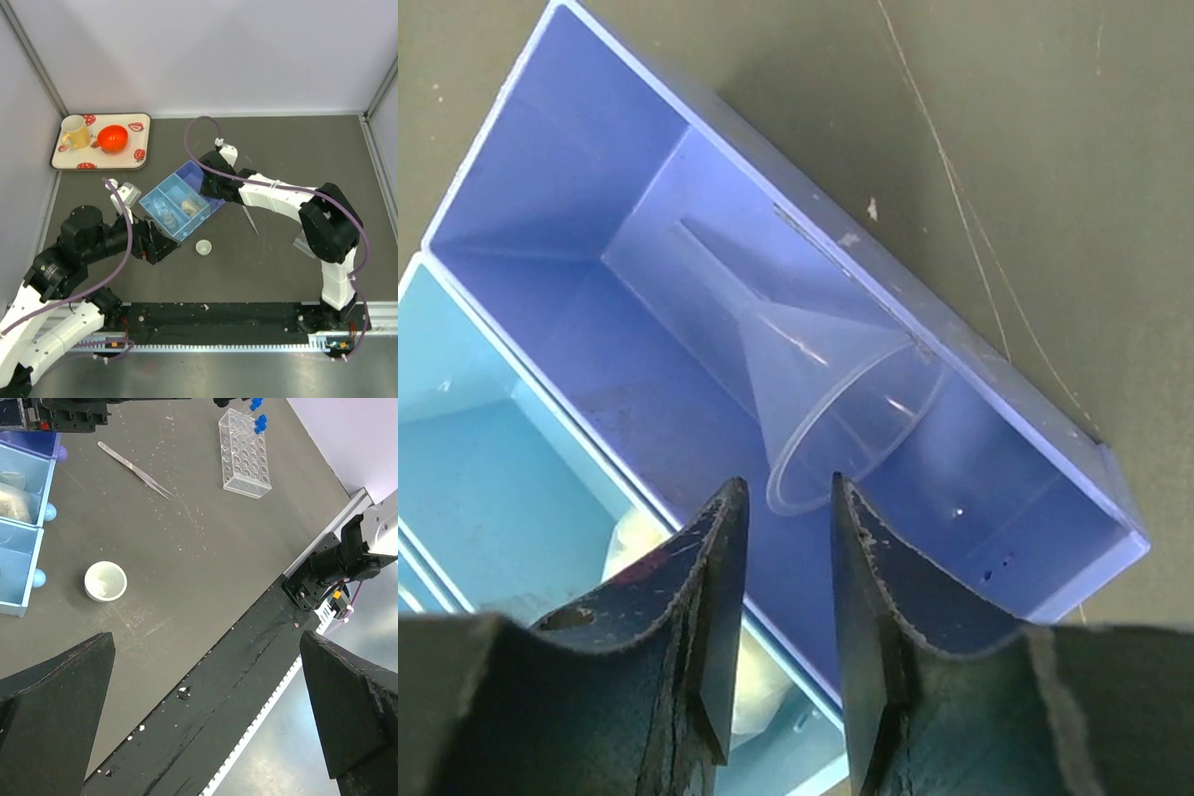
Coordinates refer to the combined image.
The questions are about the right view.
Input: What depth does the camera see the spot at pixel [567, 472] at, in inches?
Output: Approx. 9.9 inches.
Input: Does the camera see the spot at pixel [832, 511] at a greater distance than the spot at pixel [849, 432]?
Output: Nope.
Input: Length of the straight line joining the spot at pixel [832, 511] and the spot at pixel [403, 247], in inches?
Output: Approx. 9.2 inches.
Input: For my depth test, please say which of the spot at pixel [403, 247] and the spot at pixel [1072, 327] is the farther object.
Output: The spot at pixel [403, 247].
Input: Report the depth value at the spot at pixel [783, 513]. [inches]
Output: Approx. 7.0 inches.
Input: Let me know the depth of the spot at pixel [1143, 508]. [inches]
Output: Approx. 7.1 inches.
